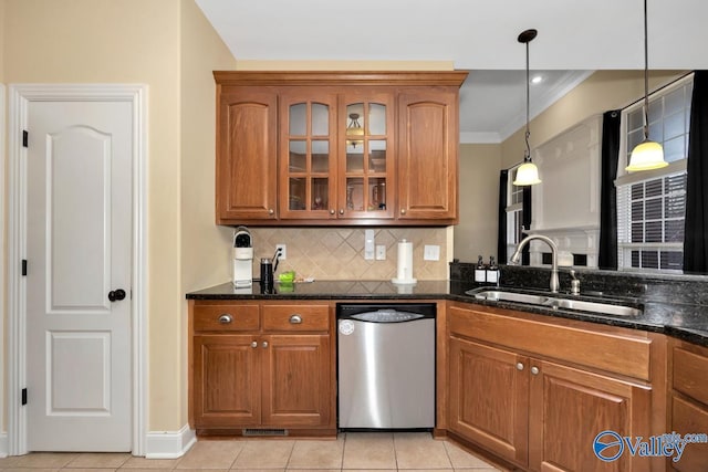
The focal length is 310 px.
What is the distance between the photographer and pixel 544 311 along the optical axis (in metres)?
1.50

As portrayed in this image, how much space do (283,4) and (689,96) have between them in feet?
9.94

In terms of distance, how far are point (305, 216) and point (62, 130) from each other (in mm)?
1493

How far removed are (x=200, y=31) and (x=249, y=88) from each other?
0.43 meters

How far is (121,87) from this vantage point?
70.9 inches

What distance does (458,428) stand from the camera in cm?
185

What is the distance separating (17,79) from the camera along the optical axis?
71.1 inches

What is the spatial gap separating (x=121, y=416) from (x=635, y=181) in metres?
4.24

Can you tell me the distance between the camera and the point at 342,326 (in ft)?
6.26

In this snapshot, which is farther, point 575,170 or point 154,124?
point 575,170

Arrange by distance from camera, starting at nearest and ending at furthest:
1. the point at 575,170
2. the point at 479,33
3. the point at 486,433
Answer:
the point at 486,433 → the point at 479,33 → the point at 575,170

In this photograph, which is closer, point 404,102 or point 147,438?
point 147,438

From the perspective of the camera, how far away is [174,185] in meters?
1.80

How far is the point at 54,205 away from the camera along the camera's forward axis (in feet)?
5.90

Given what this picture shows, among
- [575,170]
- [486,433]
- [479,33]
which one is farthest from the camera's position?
[575,170]

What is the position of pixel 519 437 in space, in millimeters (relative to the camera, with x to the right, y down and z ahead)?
(840, 1022, 1585)

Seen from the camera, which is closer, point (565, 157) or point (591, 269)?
point (591, 269)

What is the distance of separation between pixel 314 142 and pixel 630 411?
88.9 inches

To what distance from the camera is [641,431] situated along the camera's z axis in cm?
126

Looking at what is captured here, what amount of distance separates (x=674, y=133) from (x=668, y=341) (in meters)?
2.21

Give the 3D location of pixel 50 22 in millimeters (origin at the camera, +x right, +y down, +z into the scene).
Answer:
(-1763, -1239, 1812)

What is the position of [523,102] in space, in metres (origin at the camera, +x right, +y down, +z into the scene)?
(2.03, -1.60, 3.74)

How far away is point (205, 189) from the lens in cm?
213
